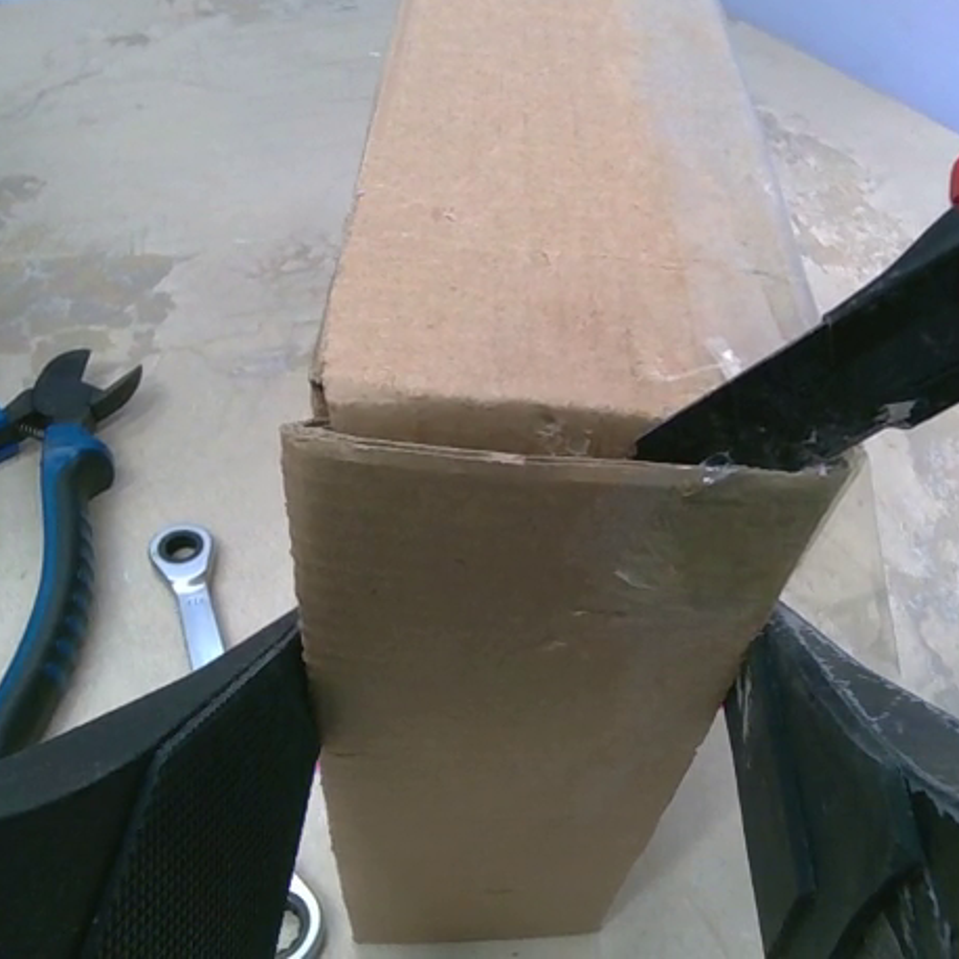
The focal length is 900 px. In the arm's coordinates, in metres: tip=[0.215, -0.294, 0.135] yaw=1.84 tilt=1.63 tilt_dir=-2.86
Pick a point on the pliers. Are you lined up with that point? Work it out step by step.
Pliers: pixel (65, 551)
Spot straight below the gripper: (541, 611)
Gap right in the image ≈ -0.129 m
Gap up in the image ≈ 0.078 m
Image right, in the arm's axes = (cos(yaw), sin(yaw)) = (cos(1.84), sin(1.84)) = (-0.266, 0.964)
Image up, in the arm's axes = (-sin(yaw), cos(yaw)) = (-0.964, -0.266)
Move = gap right * image right + gap up * image up = -0.129 * (-0.266, 0.964) + 0.078 * (-0.964, -0.266) = (-0.041, -0.145) m
Target = tip + move = (0.215, -0.294) + (-0.041, -0.145) = (0.174, -0.439) m
Distance to move = sqrt((-0.041)^2 + (-0.145)^2) = 0.151 m
Lined up (within 0.02 m)? 0.151 >= 0.02, so no
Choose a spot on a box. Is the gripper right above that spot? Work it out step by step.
Box: pixel (547, 269)
Spot straight below the gripper: (541, 611)
Gap right in the image ≈ -0.006 m
Gap up in the image ≈ 0.007 m
Image right, in the arm's axes = (cos(yaw), sin(yaw)) = (cos(1.84), sin(1.84)) = (-0.266, 0.964)
Image up, in the arm's axes = (-sin(yaw), cos(yaw)) = (-0.964, -0.266)
Move = gap right * image right + gap up * image up = -0.006 * (-0.266, 0.964) + 0.007 * (-0.964, -0.266) = (-0.005, -0.008) m
Target = tip + move = (0.215, -0.294) + (-0.005, -0.008) = (0.210, -0.302) m
Distance to move = sqrt((-0.005)^2 + (-0.008)^2) = 0.009 m
Lined up (within 0.02 m)? 0.009 < 0.02, so yes
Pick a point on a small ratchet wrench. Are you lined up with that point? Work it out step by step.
Small ratchet wrench: pixel (187, 585)
Spot straight below the gripper: (541, 611)
Gap right in the image ≈ -0.099 m
Gap up in the image ≈ 0.082 m
Image right, in the arm's axes = (cos(yaw), sin(yaw)) = (cos(1.84), sin(1.84)) = (-0.266, 0.964)
Image up, in the arm's axes = (-sin(yaw), cos(yaw)) = (-0.964, -0.266)
Move = gap right * image right + gap up * image up = -0.099 * (-0.266, 0.964) + 0.082 * (-0.964, -0.266) = (-0.053, -0.117) m
Target = tip + move = (0.215, -0.294) + (-0.053, -0.117) = (0.162, -0.411) m
Distance to move = sqrt((-0.053)^2 + (-0.117)^2) = 0.128 m
Lined up (within 0.02 m)? 0.128 >= 0.02, so no
